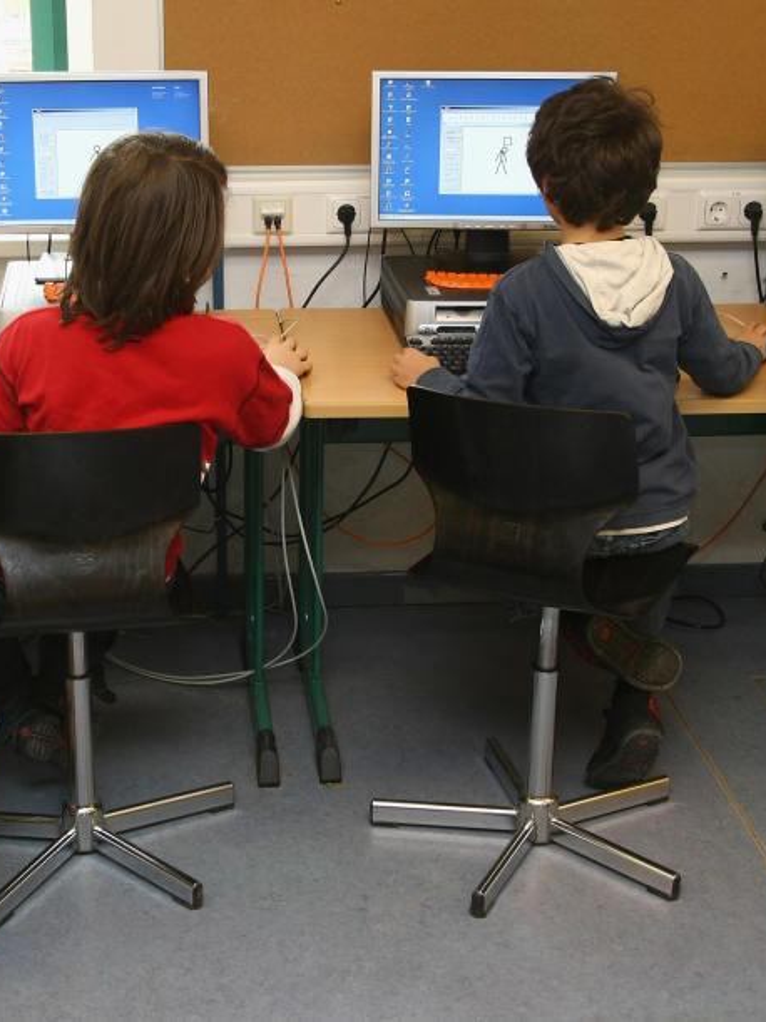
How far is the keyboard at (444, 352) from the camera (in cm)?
245.7
